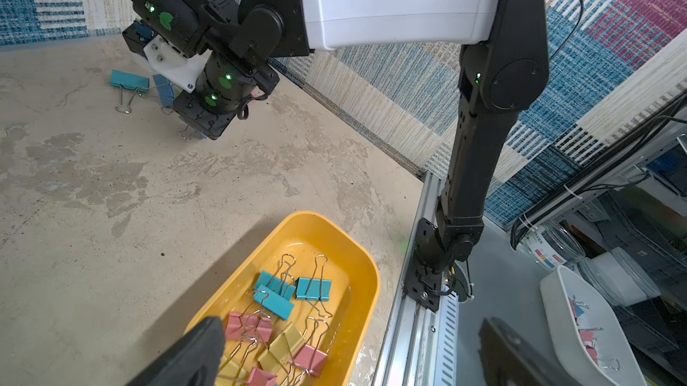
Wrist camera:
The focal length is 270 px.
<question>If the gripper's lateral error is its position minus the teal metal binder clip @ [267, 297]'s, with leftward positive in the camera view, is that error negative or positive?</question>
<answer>Negative.</answer>
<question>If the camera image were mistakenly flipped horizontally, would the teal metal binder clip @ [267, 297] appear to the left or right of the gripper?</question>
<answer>Right.</answer>
